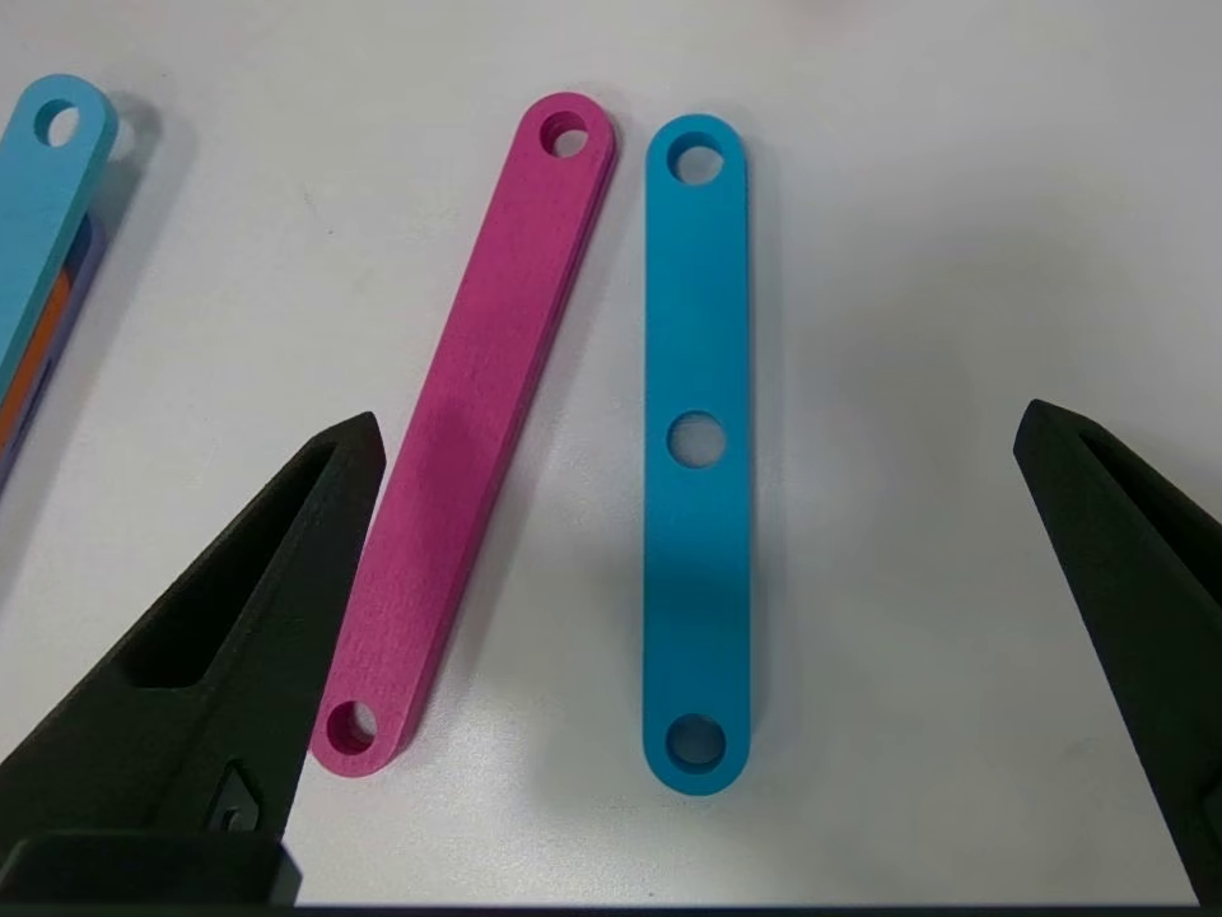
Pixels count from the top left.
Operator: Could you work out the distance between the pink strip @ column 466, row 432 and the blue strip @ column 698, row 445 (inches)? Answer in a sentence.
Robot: Measured in 3D, the distance from the pink strip @ column 466, row 432 to the blue strip @ column 698, row 445 is 1.6 inches.
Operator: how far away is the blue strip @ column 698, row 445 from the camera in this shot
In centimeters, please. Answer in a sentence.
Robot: From the viewpoint of this photo, the blue strip @ column 698, row 445 is 14.8 centimeters away.
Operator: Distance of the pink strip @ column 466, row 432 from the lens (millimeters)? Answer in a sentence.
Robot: The depth of the pink strip @ column 466, row 432 is 146 millimeters.
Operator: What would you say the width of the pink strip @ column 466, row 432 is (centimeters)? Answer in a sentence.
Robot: A grasp on the pink strip @ column 466, row 432 requires a jaw opening of about 2.0 centimeters.
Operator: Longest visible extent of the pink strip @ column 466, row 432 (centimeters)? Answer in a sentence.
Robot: Based on the photo, the length of the pink strip @ column 466, row 432 is estimated at 12.7 centimeters.
